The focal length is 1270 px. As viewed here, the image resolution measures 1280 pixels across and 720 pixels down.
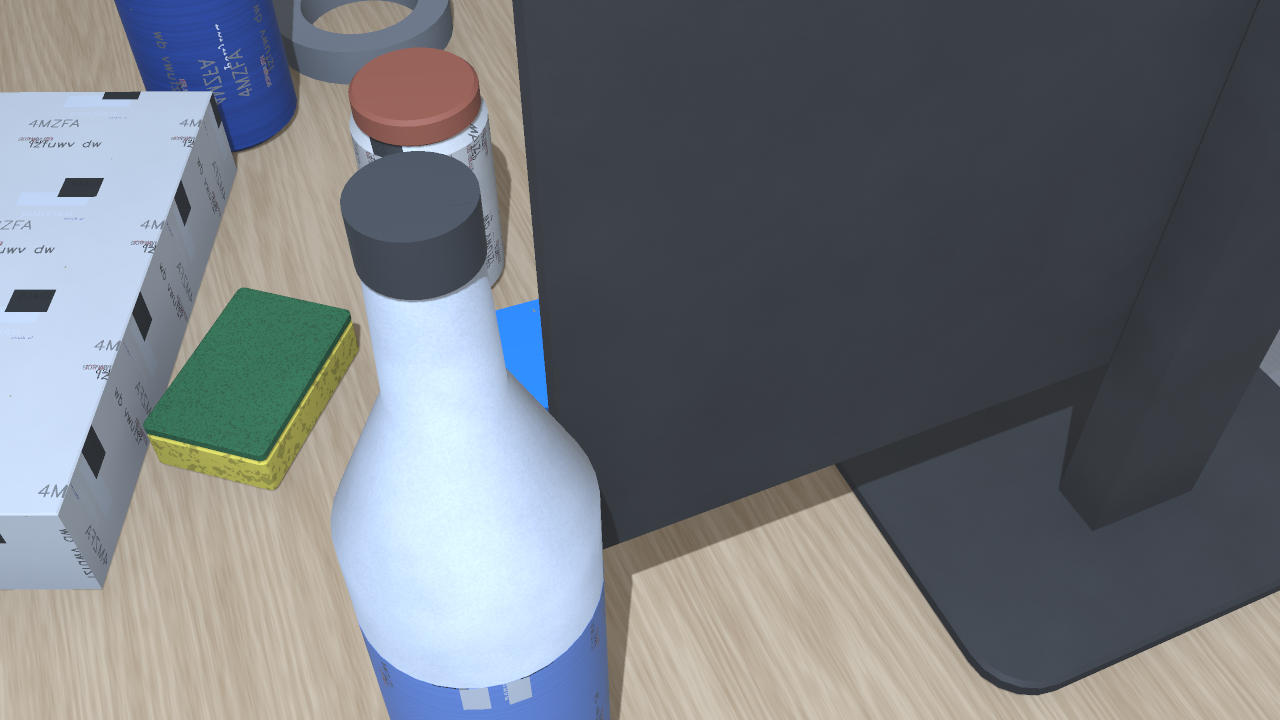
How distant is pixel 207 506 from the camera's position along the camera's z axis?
586mm

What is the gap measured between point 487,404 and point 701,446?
14.1 centimetres

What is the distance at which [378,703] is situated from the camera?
0.520 metres

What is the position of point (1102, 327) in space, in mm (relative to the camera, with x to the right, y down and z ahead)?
(180, -13, 494)

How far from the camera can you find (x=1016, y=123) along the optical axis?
1.261 feet

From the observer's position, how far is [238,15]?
69.5 cm

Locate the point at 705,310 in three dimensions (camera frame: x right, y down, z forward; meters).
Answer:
(0.020, -0.015, 0.386)

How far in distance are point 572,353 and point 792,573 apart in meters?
0.227

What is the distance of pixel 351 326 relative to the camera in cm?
63.3

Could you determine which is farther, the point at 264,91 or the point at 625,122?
the point at 264,91

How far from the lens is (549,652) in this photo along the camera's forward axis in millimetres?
361

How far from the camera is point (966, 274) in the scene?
1.410ft

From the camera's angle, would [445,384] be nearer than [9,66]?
Yes

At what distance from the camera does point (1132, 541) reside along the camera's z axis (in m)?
0.559

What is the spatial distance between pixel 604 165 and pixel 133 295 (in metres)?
0.353

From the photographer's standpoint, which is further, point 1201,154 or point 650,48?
point 1201,154

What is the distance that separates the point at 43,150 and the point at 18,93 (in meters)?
0.058
